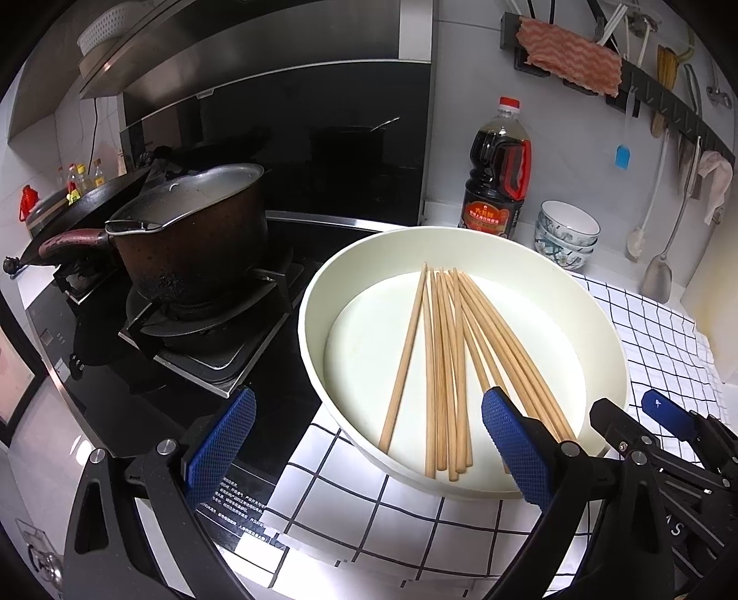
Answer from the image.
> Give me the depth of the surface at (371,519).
~15.0 cm
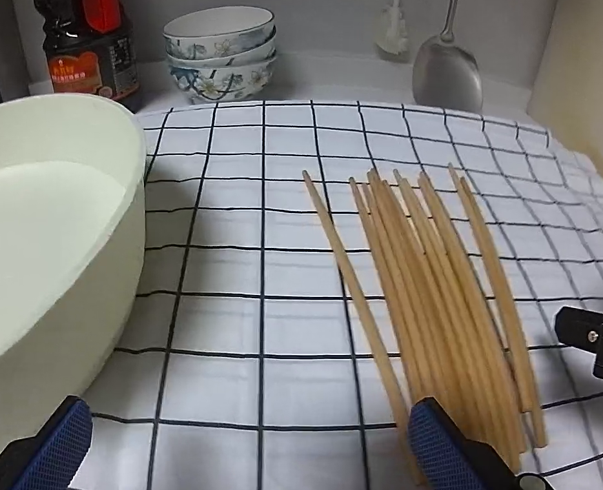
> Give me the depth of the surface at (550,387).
~18.7 cm
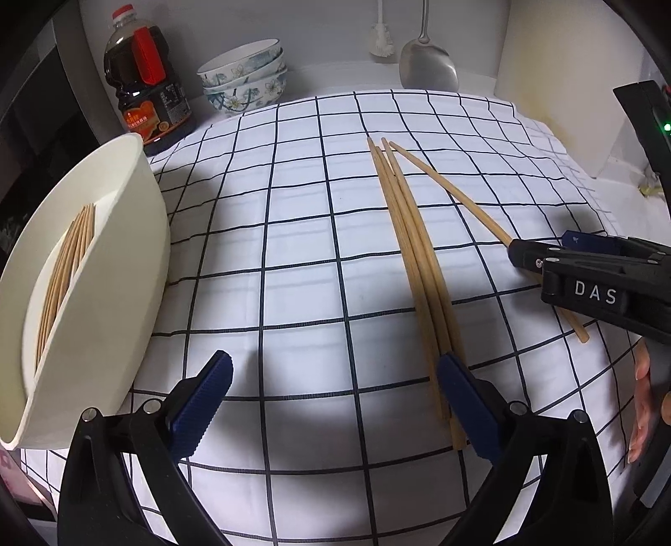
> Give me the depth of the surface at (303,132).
~23.6 cm
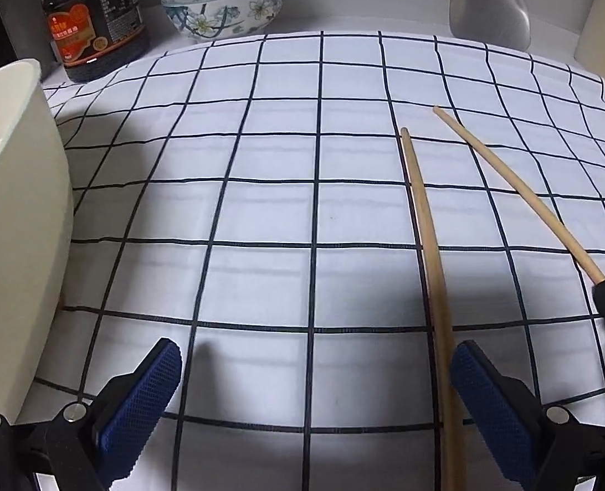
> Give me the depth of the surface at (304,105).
~20.7 cm
